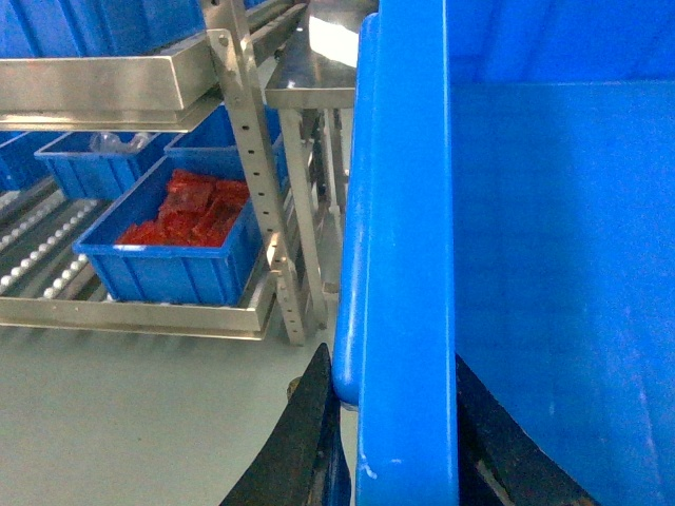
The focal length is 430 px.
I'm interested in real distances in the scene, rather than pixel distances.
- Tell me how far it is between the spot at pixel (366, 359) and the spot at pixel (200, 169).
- 132.0 centimeters
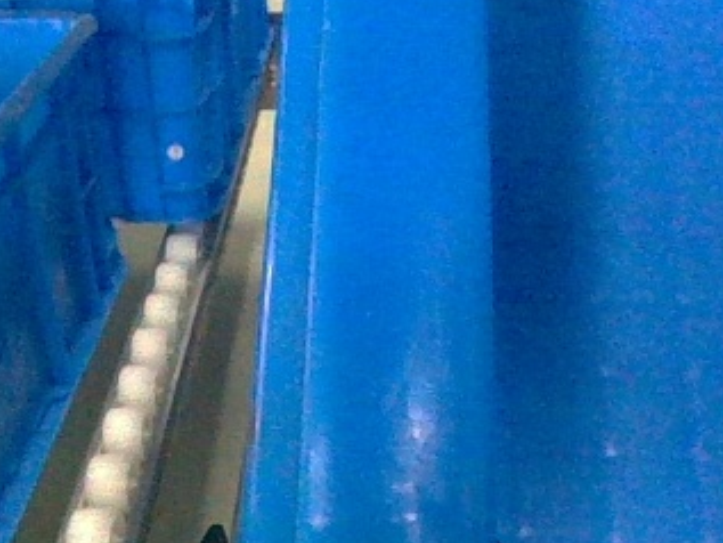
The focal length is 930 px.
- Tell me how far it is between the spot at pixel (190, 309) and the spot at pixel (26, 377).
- 15.5 centimeters
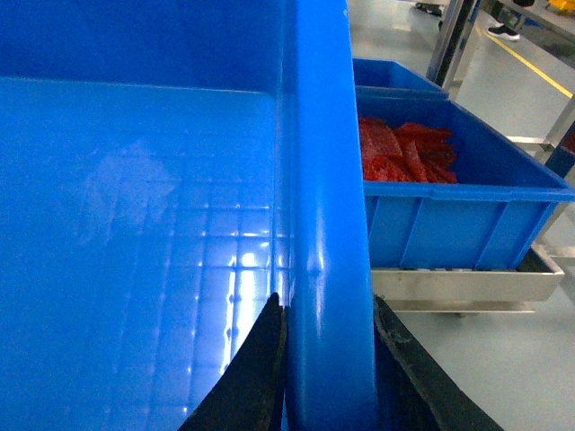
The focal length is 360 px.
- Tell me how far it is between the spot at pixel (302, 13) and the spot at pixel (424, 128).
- 81.5 centimeters
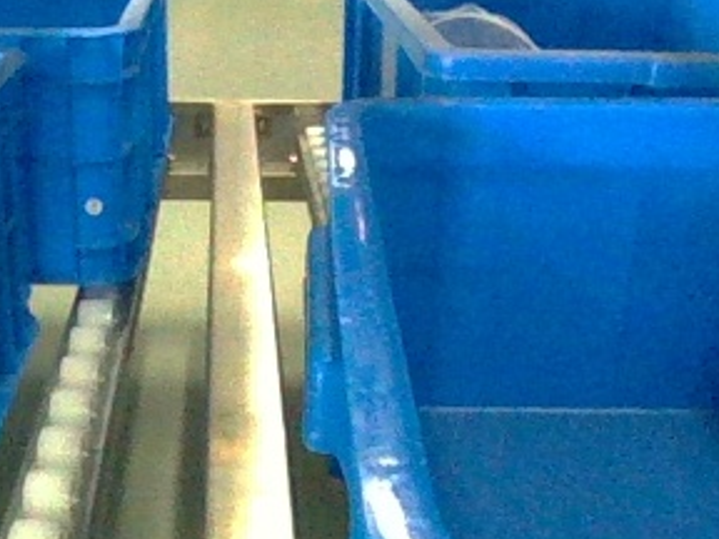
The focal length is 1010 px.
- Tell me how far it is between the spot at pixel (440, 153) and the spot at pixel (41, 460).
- 23.6 centimeters
